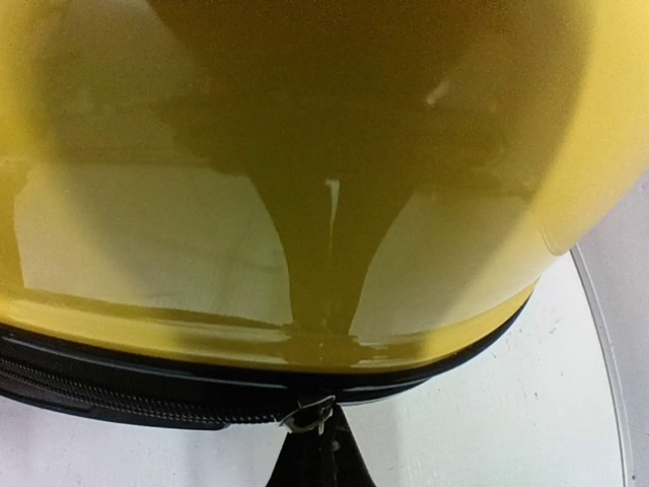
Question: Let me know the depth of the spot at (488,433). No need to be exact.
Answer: about 7 inches

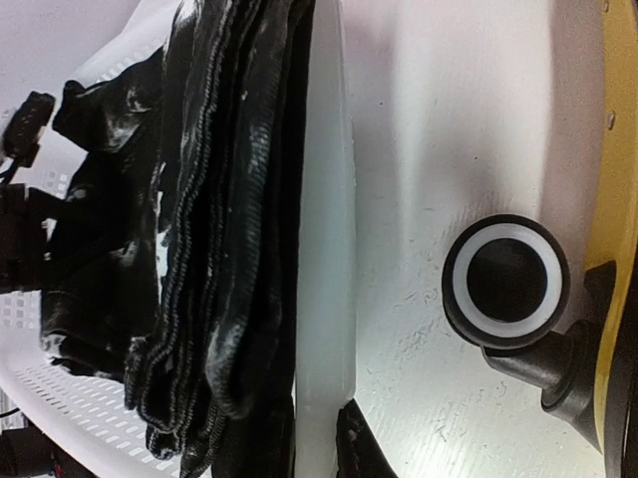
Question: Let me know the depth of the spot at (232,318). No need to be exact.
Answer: about 3 inches

